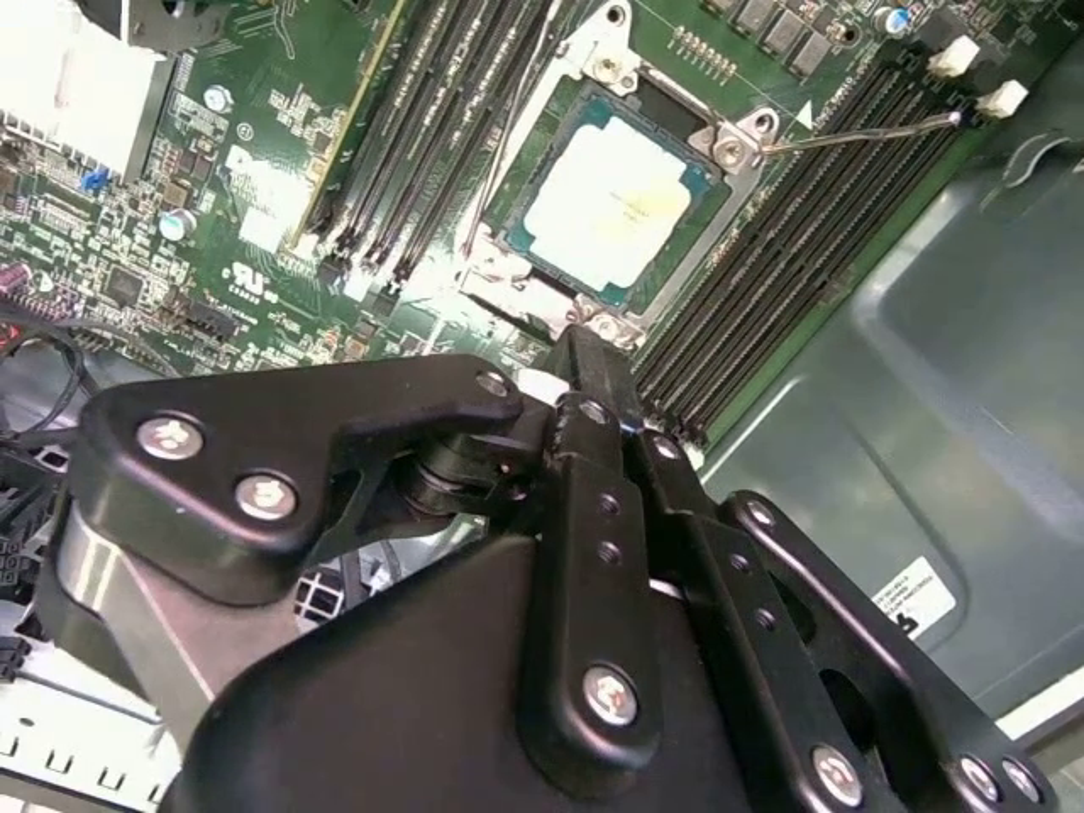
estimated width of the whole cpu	57 millimetres.
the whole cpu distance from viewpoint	216 millimetres.
